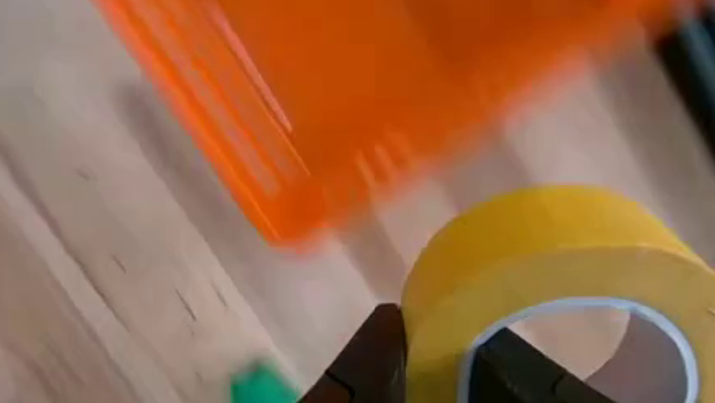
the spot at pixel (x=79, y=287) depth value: 207 millimeters
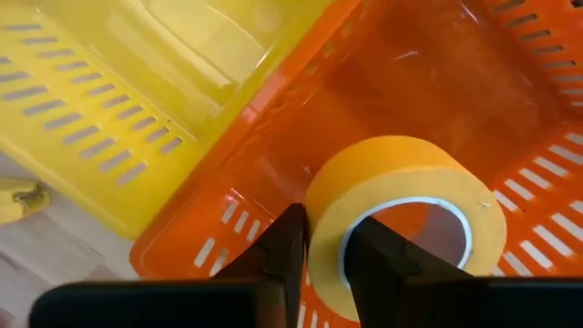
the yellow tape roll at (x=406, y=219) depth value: 141 millimeters
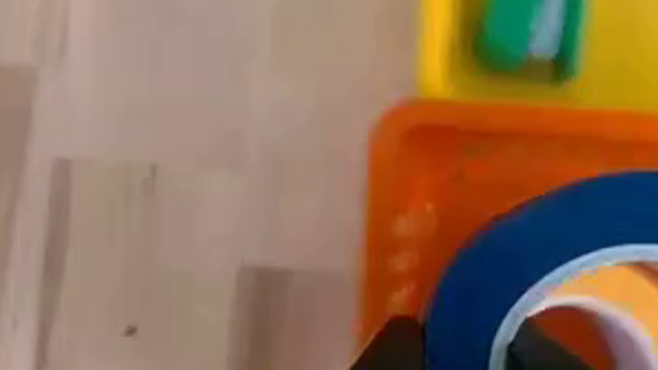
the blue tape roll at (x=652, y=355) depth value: 105 millimeters
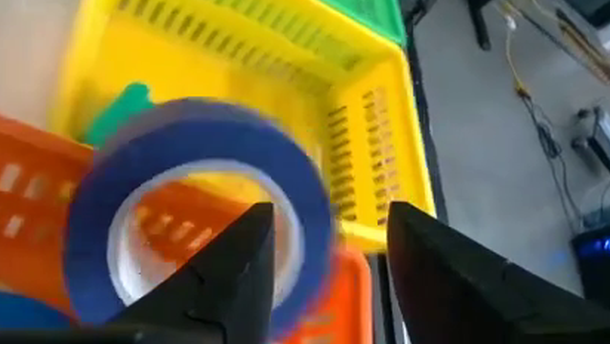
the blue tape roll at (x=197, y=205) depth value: 141 millimeters
